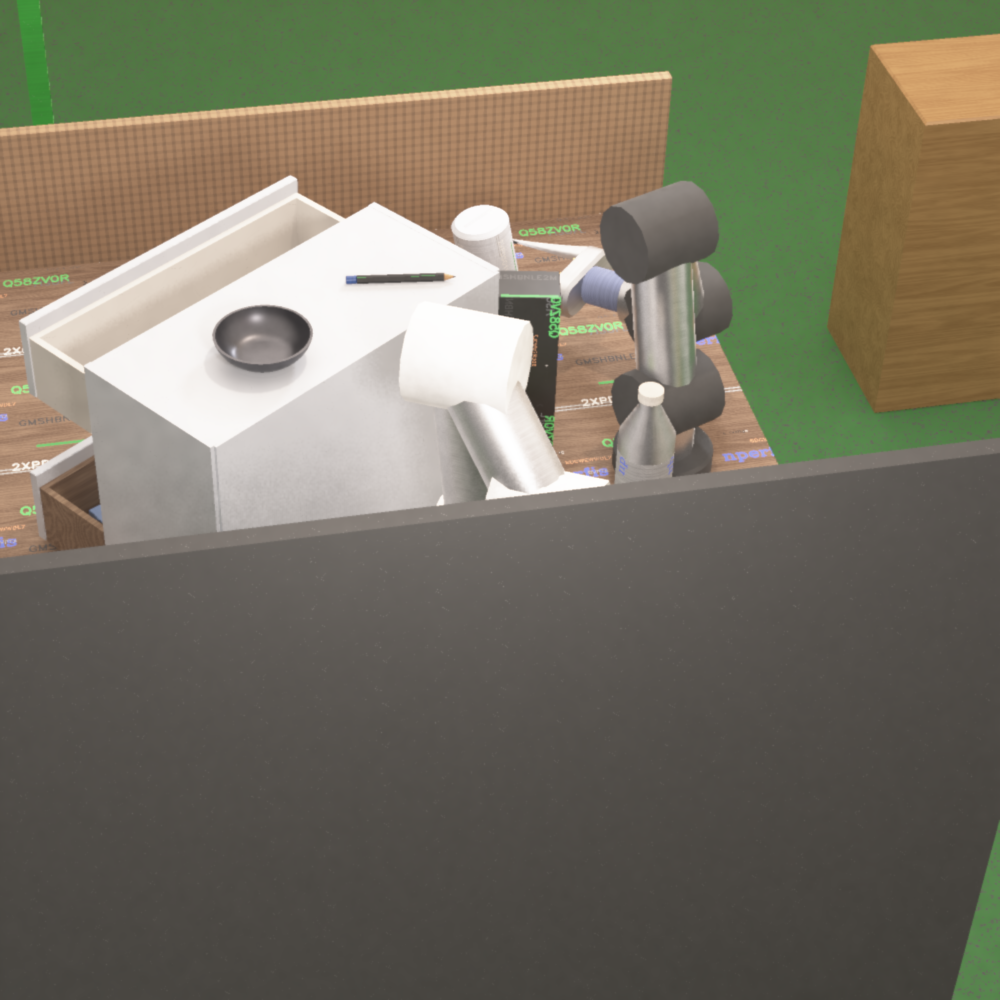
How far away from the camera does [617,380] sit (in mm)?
2716

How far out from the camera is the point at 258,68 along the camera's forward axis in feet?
16.355

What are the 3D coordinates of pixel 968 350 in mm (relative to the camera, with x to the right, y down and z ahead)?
(866, -276, 4018)

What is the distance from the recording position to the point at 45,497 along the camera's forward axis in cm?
259.2

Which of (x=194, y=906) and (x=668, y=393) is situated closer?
(x=194, y=906)

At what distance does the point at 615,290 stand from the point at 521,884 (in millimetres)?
968

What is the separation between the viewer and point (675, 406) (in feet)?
8.791

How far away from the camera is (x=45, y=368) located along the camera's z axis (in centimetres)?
243.7

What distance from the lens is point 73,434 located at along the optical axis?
9.246 ft

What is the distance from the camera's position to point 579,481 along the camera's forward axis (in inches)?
85.68

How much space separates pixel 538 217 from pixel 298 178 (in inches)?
14.59

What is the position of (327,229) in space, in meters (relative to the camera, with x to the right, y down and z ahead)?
(-0.203, -0.318, 2.554)

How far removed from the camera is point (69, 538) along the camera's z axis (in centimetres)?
260.1

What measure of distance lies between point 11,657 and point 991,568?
2.898 feet

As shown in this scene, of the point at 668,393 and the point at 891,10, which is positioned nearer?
the point at 668,393

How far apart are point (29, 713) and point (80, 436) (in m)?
1.001

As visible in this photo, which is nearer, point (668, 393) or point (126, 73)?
point (668, 393)

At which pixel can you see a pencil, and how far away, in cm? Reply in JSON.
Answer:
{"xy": [398, 278], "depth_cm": 246.9}
